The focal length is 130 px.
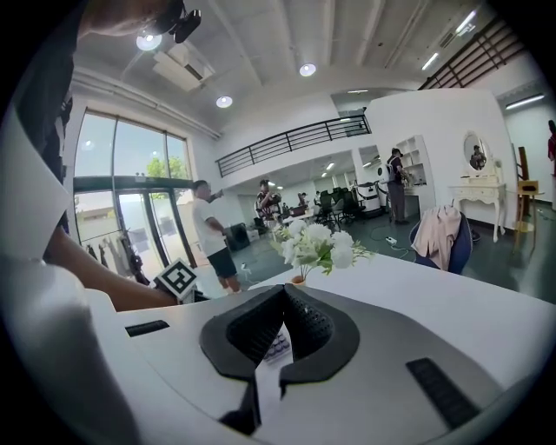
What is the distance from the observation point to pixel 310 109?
12.976ft

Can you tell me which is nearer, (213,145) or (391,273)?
(391,273)

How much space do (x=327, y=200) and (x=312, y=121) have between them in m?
3.000

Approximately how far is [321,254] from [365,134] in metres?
5.709

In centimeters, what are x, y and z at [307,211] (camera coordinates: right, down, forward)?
(50.6, -22.2, 264.1)

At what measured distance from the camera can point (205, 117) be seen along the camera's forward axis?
13.369ft

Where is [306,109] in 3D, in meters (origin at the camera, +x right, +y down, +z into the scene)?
(0.892, -4.204, 3.976)

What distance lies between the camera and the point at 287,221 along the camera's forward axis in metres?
2.552

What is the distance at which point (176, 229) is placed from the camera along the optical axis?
3065mm

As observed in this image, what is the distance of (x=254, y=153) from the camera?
4.549 m

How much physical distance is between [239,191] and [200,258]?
3.696m

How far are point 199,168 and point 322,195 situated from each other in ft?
14.357

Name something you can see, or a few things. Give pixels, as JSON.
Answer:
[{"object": "calculator", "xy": [276, 348]}]

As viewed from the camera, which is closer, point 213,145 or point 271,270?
point 271,270

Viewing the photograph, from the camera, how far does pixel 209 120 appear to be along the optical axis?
432.1 centimetres

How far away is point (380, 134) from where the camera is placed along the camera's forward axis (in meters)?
3.090

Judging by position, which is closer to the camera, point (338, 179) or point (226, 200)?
point (226, 200)

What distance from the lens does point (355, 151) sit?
391.3cm
